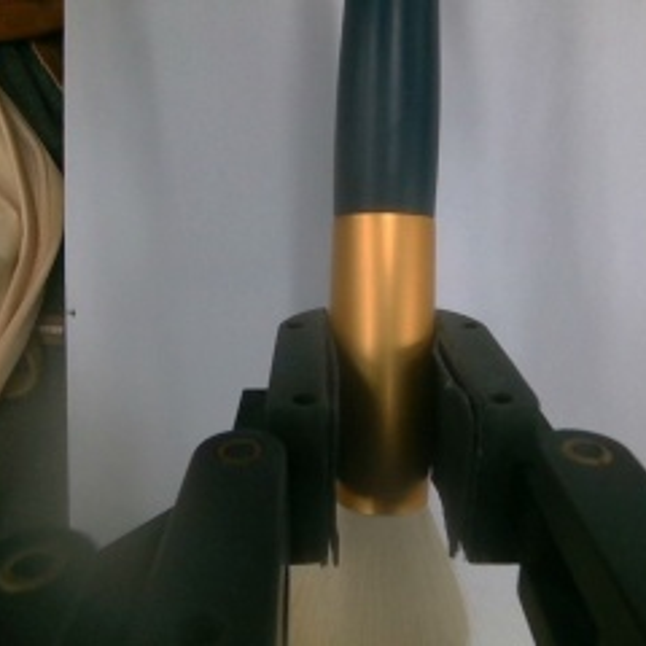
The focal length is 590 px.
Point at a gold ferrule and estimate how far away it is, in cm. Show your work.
Position in the image: (383, 294)
Edges: (377, 513), (384, 214)
Span in the image = √((384 - 377)² + (513 - 214)²) = 299 px
True span ≈ 4.2 cm
Distance from the camera = focal length × true span / span in the image = 590 × 4.2 / 299 = 8.3 cm
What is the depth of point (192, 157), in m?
0.178
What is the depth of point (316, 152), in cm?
17.4
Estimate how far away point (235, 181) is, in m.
0.176
